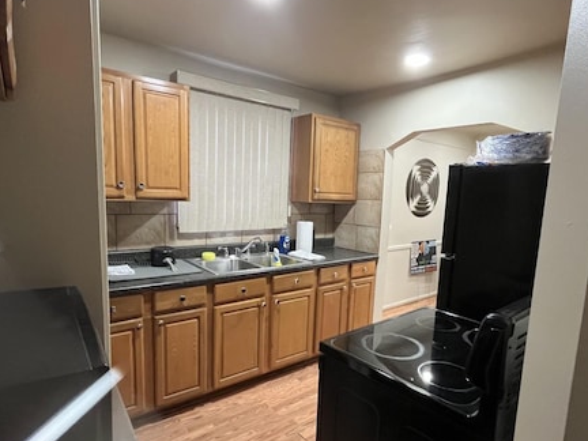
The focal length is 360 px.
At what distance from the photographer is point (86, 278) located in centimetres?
90

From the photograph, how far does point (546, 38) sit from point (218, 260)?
2637mm

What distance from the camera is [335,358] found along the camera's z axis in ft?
4.16

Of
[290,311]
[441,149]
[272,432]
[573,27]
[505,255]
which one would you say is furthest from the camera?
[441,149]

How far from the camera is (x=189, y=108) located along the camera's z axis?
2683 millimetres

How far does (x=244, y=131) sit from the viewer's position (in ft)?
10.1

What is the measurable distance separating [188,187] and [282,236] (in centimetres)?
107

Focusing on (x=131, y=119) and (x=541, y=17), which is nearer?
(x=541, y=17)

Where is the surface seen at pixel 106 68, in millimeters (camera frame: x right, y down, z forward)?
(-1160, -936, 2303)

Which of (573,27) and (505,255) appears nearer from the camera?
(573,27)

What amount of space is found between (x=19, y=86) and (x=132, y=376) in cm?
177

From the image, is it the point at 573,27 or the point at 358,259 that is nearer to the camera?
the point at 573,27

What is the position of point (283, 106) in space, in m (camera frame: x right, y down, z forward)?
(-0.09, -1.01, 3.25)

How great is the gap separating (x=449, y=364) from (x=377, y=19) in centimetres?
181

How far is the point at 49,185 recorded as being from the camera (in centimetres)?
86

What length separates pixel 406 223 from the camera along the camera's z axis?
461cm

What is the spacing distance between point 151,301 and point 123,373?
1.45ft

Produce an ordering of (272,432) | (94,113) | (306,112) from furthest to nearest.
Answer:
1. (306,112)
2. (272,432)
3. (94,113)

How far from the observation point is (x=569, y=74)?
26.0 inches

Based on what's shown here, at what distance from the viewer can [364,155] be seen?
3550 mm

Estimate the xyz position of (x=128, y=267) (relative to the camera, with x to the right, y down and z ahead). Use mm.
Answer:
(-1129, 329, 2451)

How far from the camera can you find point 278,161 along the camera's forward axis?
3308mm

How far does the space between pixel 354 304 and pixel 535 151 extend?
196 centimetres
